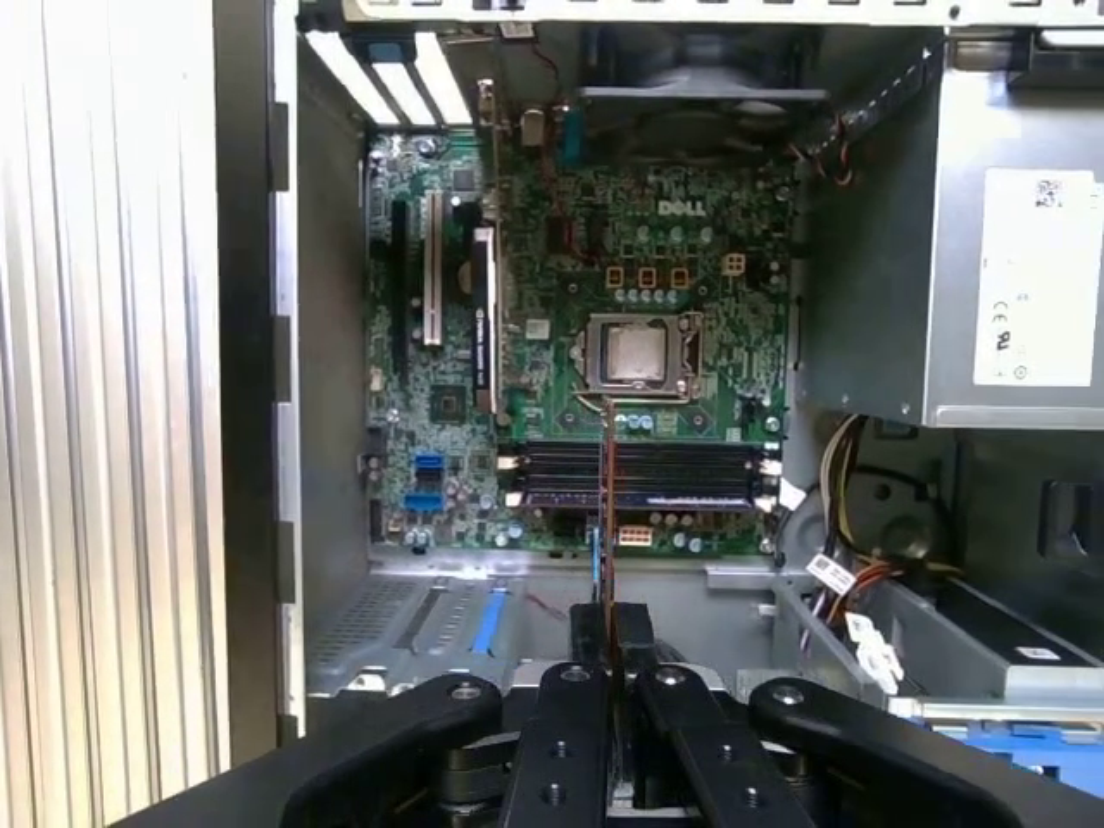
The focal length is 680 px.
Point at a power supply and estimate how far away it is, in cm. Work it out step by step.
Pixel: (1020, 225)
Endpoints: (949, 427), (957, 44)
Apparent size = √((957 − 949)² + (427 − 44)²) = 383 px
True size ≈ 13.8 cm
Depth = focal length × true size ÷ apparent size = 680 × 13.8 ÷ 383 = 24.5 cm
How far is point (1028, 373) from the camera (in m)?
0.251
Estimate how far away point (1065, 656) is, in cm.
26.9
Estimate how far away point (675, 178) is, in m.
0.388
